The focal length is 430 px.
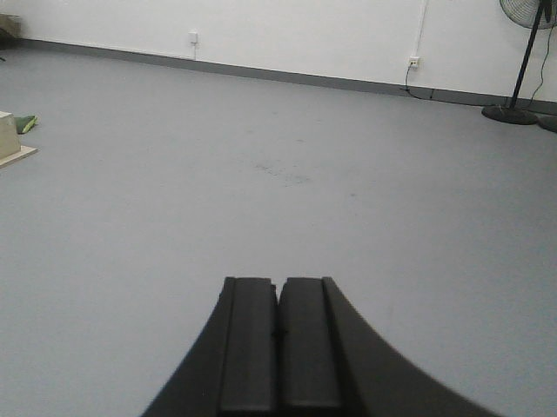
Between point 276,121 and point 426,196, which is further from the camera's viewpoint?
point 276,121

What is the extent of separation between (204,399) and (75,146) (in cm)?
265.8

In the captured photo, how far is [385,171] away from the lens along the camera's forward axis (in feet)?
7.827

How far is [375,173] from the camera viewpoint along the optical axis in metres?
2.357

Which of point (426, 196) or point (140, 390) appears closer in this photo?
point (140, 390)

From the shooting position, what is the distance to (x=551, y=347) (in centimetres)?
131.1

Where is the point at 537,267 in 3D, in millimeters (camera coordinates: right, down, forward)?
(1010, 278, 1670)

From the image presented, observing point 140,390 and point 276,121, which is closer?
point 140,390

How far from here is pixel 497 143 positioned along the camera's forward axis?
2852 mm

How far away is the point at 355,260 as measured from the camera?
64.91 inches

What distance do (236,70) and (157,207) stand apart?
8.651ft

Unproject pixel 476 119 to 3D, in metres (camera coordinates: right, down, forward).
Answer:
(1.536, -0.583, 3.306)

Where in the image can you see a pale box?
(10, 134)

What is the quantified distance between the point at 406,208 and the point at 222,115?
5.251ft

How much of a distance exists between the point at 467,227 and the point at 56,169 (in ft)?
6.565

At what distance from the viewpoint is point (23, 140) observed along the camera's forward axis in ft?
8.315

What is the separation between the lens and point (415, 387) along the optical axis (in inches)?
3.64

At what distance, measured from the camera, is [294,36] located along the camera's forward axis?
390.8 cm
